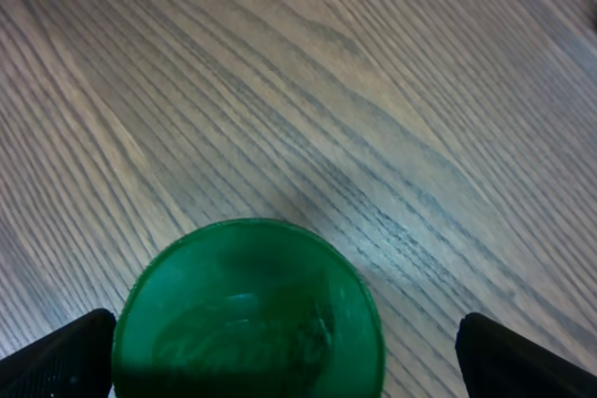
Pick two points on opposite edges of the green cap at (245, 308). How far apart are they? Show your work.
True span: about 5.8 cm
Endpoints: (124, 308), (374, 308)
Apparent span = 374 - 124 = 250 px
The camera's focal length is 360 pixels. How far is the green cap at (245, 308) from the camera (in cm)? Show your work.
Depth = focal length * true span / apparent span = 360 * 5.8 / 250 = 8.4 cm
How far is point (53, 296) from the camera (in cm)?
16.9
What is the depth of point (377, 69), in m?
0.180
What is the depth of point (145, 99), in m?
0.180
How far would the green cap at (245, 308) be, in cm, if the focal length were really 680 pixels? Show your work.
Depth = focal length * true span / apparent span = 680 * 5.8 / 250 = 15.8 cm
